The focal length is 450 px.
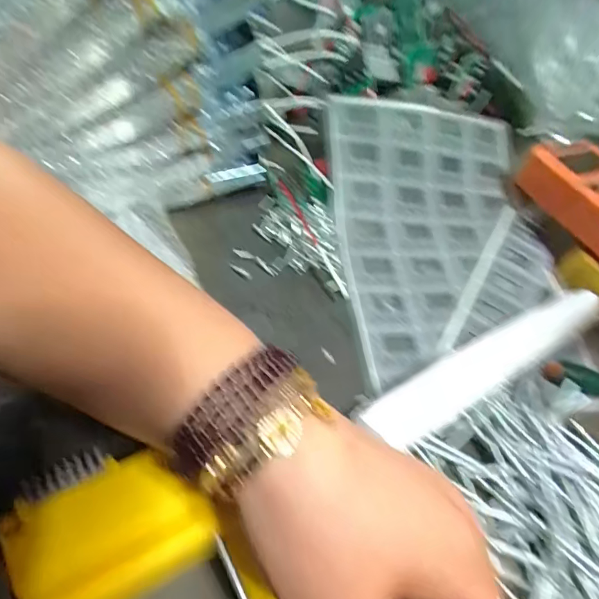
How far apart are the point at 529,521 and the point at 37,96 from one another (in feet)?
1.143

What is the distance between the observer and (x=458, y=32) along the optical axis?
0.508 meters

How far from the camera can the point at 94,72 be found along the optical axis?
244 mm

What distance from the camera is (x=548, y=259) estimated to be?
37.5cm

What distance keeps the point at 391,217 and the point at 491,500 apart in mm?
210

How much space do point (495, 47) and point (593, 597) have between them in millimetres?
530

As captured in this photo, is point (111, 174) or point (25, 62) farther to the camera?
point (111, 174)

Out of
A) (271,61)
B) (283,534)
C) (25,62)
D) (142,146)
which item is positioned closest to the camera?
(283,534)

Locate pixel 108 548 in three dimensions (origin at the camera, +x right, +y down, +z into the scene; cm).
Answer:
(-7.1, 9.3, 16.9)

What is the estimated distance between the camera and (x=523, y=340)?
0.288 metres

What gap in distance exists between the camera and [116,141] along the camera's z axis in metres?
0.277

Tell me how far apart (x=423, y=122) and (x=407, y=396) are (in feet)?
0.825

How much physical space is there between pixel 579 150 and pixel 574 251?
8.8 cm

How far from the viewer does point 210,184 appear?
1.117 feet

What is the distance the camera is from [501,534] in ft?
0.769

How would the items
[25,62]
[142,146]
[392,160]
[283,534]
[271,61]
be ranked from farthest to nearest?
[392,160] > [271,61] > [142,146] > [25,62] > [283,534]

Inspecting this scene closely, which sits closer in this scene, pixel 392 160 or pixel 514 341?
pixel 514 341

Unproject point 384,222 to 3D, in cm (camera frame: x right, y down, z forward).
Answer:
(6.7, -6.1, 35.6)

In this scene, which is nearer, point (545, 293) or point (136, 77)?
point (136, 77)

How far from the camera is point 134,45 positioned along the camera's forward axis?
9.82 inches

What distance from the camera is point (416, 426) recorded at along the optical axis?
0.791ft

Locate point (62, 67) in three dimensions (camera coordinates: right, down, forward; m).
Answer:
(-0.122, -0.119, 0.233)

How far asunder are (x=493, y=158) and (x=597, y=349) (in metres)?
0.185
